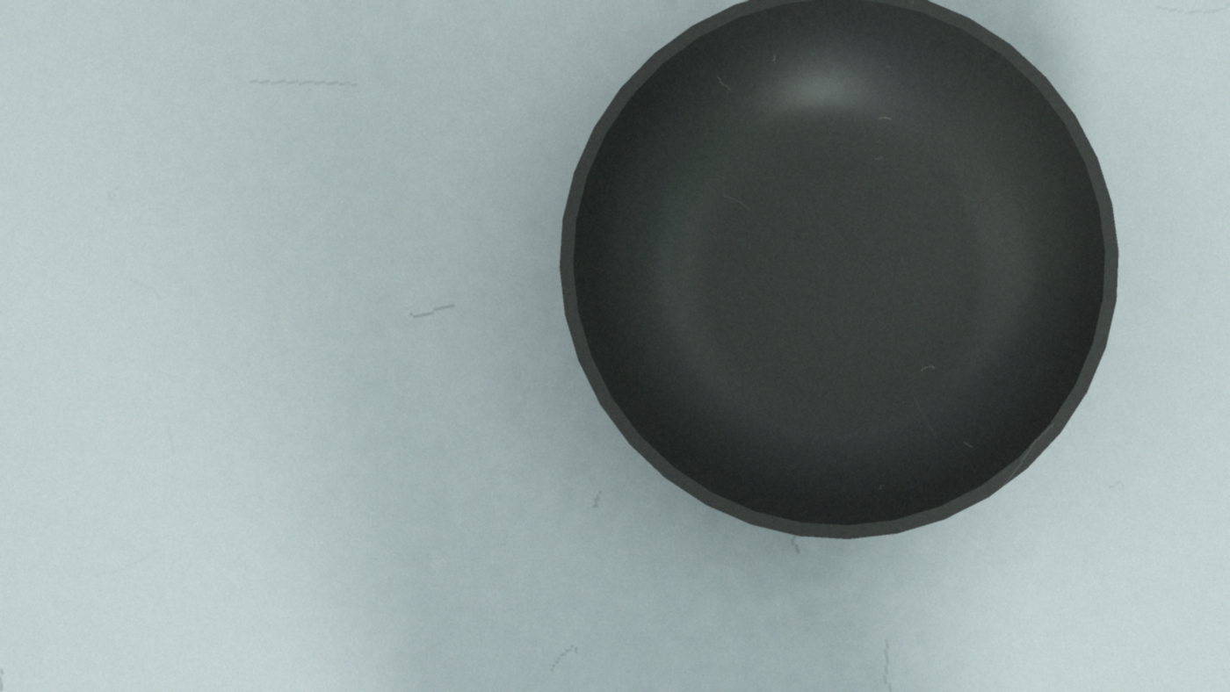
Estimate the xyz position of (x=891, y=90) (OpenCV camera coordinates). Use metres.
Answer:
(0.062, -0.058, 0.645)

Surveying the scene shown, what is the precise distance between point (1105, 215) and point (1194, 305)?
41 millimetres

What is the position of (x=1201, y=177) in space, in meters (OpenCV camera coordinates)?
(0.134, -0.038, 0.653)

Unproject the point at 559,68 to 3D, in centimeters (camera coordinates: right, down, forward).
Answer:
(-1.3, -6.4, 65.7)

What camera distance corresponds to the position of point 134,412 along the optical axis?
0.650 meters

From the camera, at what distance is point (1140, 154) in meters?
0.653

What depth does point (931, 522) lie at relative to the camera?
24.29 inches

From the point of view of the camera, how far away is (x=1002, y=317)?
0.642 metres

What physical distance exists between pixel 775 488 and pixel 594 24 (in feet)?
0.383

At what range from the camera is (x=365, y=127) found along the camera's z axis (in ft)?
2.153

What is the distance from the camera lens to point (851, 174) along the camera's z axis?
650 millimetres

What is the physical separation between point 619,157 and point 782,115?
0.136 ft

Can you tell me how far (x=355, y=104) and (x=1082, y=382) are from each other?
17.7 cm

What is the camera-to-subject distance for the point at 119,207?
2.149ft

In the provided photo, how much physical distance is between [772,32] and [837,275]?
5.7 centimetres

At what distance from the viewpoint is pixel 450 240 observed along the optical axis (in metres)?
0.653

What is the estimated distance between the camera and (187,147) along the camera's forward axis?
656mm

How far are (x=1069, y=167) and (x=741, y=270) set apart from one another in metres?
0.077
